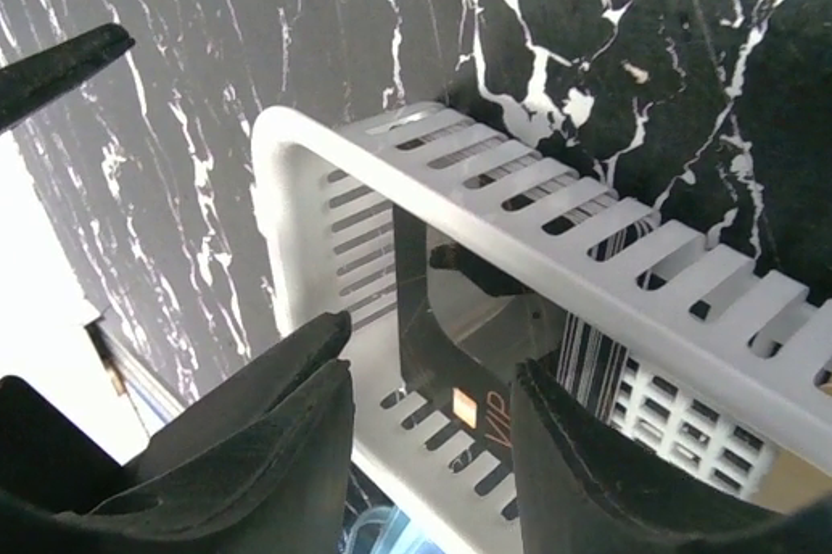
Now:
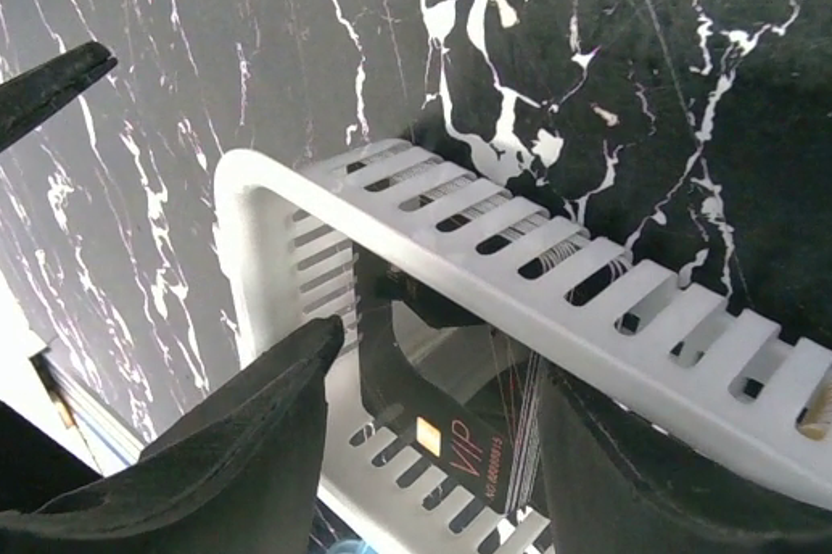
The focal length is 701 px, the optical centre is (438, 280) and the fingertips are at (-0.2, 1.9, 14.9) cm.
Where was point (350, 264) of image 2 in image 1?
[387, 227]
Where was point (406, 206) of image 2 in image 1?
[435, 164]
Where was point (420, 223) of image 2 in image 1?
[448, 180]
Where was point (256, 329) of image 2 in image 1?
[291, 289]
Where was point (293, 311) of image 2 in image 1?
[327, 272]
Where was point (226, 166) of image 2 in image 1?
[262, 123]
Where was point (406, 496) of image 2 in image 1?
[434, 459]
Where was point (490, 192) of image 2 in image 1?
[520, 153]
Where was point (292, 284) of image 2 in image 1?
[326, 245]
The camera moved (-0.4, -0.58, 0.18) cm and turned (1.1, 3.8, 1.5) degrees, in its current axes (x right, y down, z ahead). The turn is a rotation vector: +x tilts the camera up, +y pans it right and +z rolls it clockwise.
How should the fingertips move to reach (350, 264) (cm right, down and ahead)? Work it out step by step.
In image 1: (387, 227)
Lens distortion: small
Without the rotation = (387, 227) rotated by (-1.1, -3.8, -1.5) degrees = (339, 242)
Parallax in y = 242 − 264 = -22 px
Pixels from centre = 242 − 280 = -38 px
Depth = (focal length × move down − pixels from centre × move ahead) ÷ parallax = (701 × (-0.58) − (-38) × 0.18) ÷ (-22) = (-406.58 − (-6.84)) ÷ (-22) = -399.74 ÷ (-22) = 18.2 cm
Right of the camera = (x − centre x) × depth ÷ focal length = (350 − 438) × 18.2 ÷ 701 = -2.3 cm
Down from the camera = (y − centre y) × depth ÷ focal length = (264 − 280) × 18.2 ÷ 701 = -0.4 cm
From the fingertips = (right, down, depth) − fingertips = (-2.3, -0.4, 18.2) − (-0.2, 1.9, 14.9) = (-2.1, -2.3, 3.3) cm
Between the fingers? no
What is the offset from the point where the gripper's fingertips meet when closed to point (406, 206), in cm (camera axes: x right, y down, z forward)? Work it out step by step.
In image 1: (435, 164)
Lens distortion: small
Without the rotation = (435, 164) rotated by (-1.1, -3.8, -1.5) degrees = (386, 178)
Parallax in y = 178 − 206 = -28 px
Pixels from centre = 178 − 280 = -102 px
Depth = (focal length × move down − pixels from centre × move ahead) ÷ parallax = (701 × (-0.58) − (-102) × 0.18) ÷ (-28) = (-406.58 − (-18.36)) ÷ (-28) = -388.22 ÷ (-28) = 13.9 cm
Right of the camera = (x − centre x) × depth ÷ focal length = (406 − 438) × 13.9 ÷ 701 = -0.6 cm
Down from the camera = (y − centre y) × depth ÷ focal length = (206 − 280) × 13.9 ÷ 701 = -1.5 cm
From the fingertips = (right, down, depth) − fingertips = (-0.6, -1.5, 13.9) − (-0.2, 1.9, 14.9) = (-0.4, -3.4, -1.0) cm
Between the fingers? no
